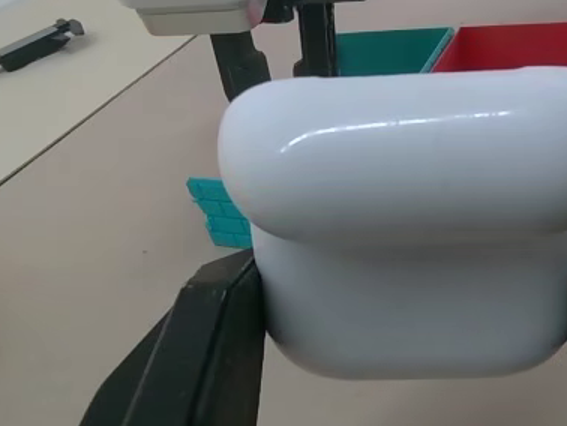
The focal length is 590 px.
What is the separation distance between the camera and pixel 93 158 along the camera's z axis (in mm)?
356

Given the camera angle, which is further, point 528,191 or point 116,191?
point 116,191

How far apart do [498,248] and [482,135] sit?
2.0cm

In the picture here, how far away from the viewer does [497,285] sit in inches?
3.23

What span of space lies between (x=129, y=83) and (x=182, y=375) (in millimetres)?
402

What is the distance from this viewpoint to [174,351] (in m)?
0.071

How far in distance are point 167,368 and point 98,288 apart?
192 millimetres

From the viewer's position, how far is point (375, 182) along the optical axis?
7.1 cm

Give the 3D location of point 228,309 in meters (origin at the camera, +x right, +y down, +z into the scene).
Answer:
(-0.007, 0.013, 0.079)

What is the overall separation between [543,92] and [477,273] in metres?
0.027

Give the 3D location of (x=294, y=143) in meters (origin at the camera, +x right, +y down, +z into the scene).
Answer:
(0.001, -0.008, 0.073)

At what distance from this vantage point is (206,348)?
7.1cm

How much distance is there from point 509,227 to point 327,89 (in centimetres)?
2.9

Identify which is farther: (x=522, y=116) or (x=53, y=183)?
(x=53, y=183)

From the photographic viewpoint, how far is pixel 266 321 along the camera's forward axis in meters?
0.095

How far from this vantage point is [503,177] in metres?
0.067

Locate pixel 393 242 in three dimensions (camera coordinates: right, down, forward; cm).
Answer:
(1.4, 0.4, 7.6)

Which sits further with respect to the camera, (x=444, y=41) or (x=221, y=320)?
(x=444, y=41)

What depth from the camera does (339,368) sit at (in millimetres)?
91

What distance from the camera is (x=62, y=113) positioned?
1.405 ft
